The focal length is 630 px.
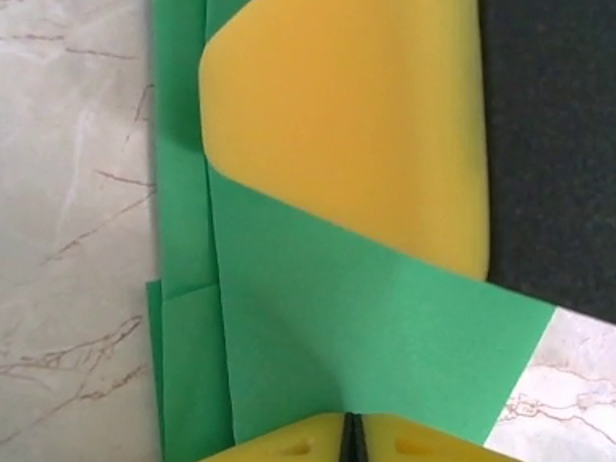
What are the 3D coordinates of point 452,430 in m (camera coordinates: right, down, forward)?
(0.026, 0.036, 0.114)

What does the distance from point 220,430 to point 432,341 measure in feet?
0.14

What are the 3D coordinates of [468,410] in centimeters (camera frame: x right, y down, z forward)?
(3.0, 3.3, 11.6)

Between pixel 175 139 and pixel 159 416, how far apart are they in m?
0.04

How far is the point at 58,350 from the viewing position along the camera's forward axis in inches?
2.93

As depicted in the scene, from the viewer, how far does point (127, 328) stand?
7.9cm

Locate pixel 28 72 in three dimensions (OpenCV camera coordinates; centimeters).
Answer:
(-3.1, -1.8, 7.1)

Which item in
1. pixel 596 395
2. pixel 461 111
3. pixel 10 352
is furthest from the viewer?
pixel 596 395

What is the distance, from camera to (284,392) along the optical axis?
0.300 feet

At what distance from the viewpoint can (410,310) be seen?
4.17 inches

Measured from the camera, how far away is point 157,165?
7.9 cm

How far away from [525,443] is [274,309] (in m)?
0.07

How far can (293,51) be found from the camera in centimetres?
6.0

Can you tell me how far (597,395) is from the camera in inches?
5.50

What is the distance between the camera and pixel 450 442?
0.08 m

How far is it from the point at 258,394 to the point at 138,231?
28 millimetres

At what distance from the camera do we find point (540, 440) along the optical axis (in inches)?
5.03

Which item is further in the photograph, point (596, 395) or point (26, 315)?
point (596, 395)

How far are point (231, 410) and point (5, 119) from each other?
4.6 cm

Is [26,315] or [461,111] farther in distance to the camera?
[26,315]

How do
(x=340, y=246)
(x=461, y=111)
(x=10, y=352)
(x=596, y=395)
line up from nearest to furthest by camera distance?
(x=461, y=111) → (x=10, y=352) → (x=340, y=246) → (x=596, y=395)

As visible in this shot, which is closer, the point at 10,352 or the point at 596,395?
the point at 10,352
